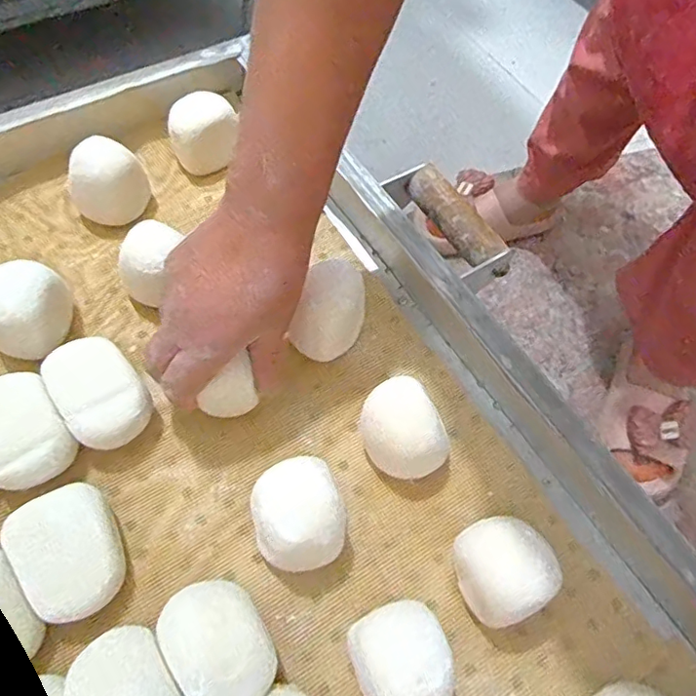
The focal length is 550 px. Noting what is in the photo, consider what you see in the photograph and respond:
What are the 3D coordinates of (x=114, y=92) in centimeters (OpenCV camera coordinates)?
(-20.0, -21.9, 46.7)

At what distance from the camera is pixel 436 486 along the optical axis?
379 mm

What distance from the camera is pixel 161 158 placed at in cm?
49.4

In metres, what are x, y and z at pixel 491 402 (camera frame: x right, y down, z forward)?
(0.106, 0.039, 0.406)

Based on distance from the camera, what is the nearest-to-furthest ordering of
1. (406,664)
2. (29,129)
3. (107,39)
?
(406,664)
(29,129)
(107,39)

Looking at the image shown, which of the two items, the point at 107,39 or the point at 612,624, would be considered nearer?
the point at 612,624

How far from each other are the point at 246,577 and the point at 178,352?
147 mm

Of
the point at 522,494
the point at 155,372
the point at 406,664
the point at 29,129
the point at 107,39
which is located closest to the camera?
the point at 406,664

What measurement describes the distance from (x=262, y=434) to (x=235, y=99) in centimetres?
34.2

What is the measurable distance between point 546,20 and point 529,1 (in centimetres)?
5.5

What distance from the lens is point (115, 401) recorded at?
352mm

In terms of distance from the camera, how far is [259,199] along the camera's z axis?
295 mm

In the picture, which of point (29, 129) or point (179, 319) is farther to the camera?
point (29, 129)

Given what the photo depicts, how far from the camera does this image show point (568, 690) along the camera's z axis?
0.332m

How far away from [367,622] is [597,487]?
175 mm

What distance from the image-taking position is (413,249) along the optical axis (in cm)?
41.9

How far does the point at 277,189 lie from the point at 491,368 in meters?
0.212

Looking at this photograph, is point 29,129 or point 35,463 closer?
point 35,463

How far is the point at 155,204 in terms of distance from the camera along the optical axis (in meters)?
0.473

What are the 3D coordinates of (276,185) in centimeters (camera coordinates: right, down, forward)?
(-3.9, -8.8, 29.6)

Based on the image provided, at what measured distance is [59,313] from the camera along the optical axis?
38.5cm

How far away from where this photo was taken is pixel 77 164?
41.5cm

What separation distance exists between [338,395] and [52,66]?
0.889 m
